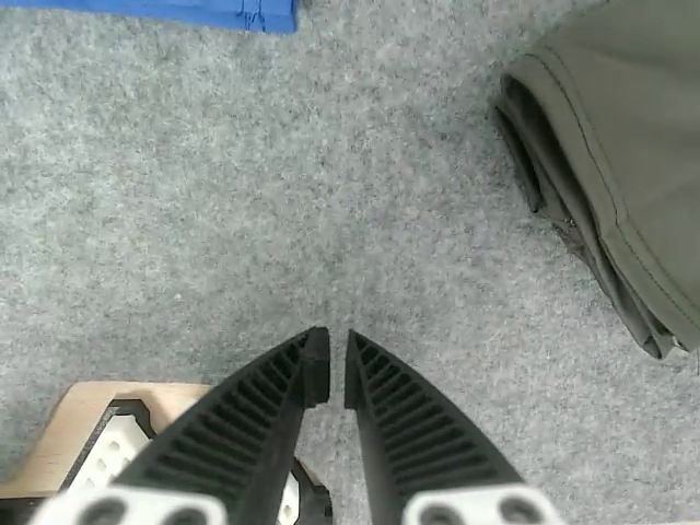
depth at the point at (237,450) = 8.8 cm
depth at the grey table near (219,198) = 21.8 cm
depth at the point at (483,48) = 22.0 cm
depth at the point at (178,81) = 20.7 cm
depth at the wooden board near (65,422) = 23.3 cm
